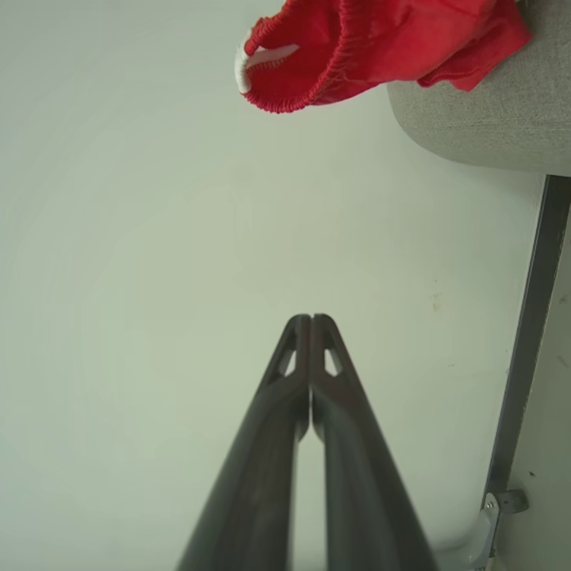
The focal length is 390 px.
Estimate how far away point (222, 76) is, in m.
0.460
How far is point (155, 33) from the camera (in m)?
0.432
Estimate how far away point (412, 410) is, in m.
0.736
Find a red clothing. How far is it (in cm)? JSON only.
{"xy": [381, 38], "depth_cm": 17.2}
